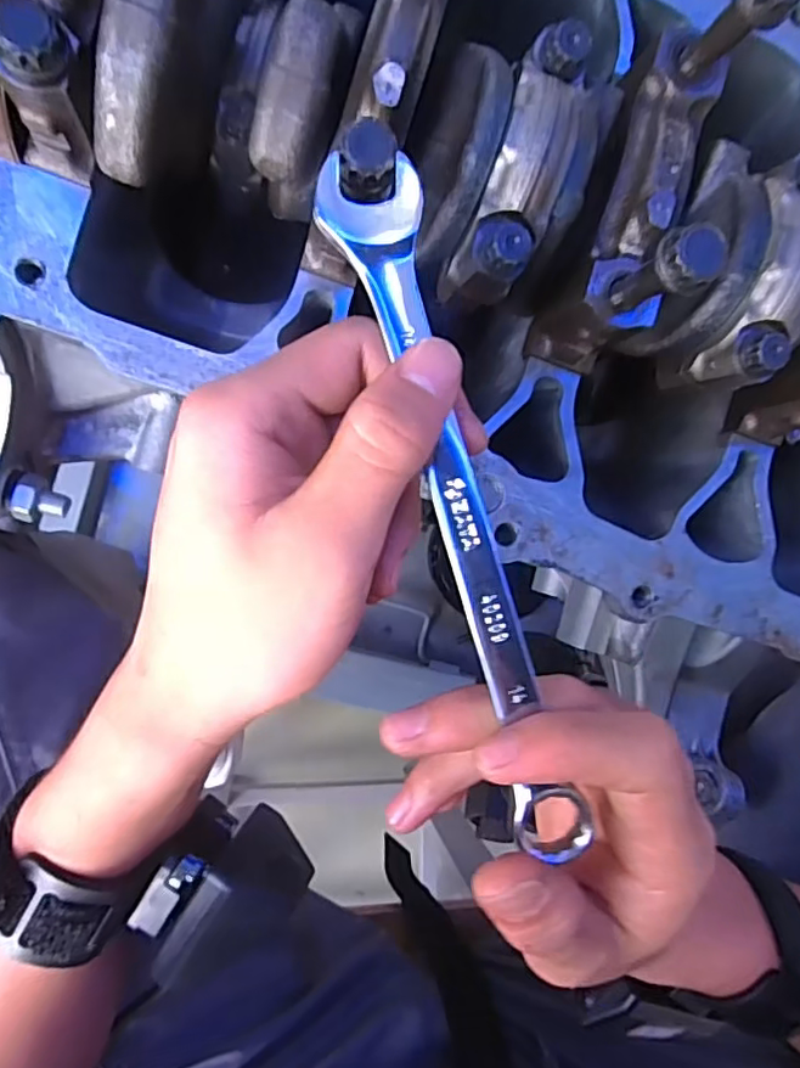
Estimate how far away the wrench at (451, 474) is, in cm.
17.6
